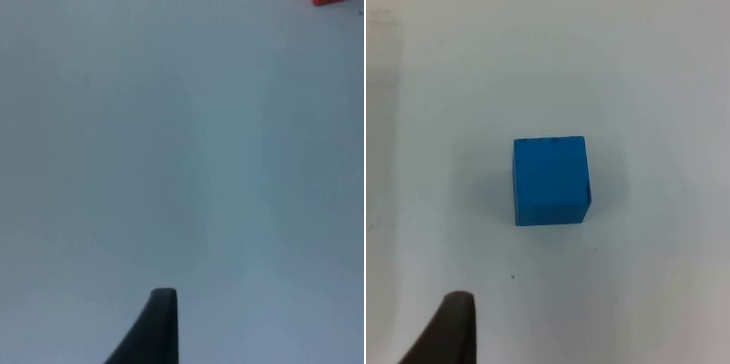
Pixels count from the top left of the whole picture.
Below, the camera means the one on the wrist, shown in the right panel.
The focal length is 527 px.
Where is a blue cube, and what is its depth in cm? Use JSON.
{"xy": [552, 180], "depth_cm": 35.0}
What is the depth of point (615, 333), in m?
0.36
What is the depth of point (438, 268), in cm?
38.1
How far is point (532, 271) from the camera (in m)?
0.38
